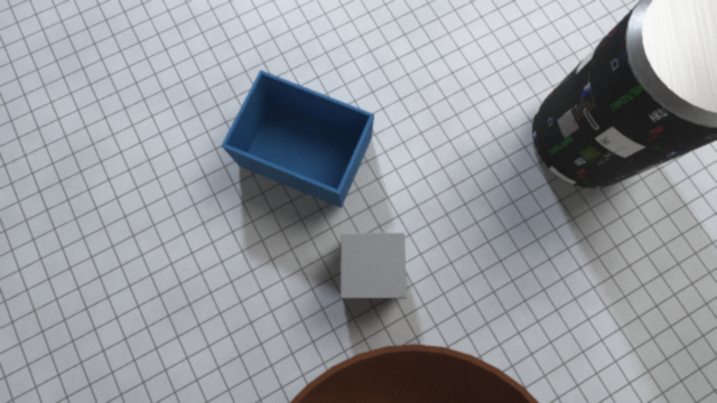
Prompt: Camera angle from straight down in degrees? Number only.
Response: 13

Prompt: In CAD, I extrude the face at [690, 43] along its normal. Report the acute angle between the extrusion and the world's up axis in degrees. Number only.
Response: 0

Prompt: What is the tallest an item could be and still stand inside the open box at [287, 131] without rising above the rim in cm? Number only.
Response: 3.7

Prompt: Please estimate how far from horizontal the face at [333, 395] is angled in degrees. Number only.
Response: 51

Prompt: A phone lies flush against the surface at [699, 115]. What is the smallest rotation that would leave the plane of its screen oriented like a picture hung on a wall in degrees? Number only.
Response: 44

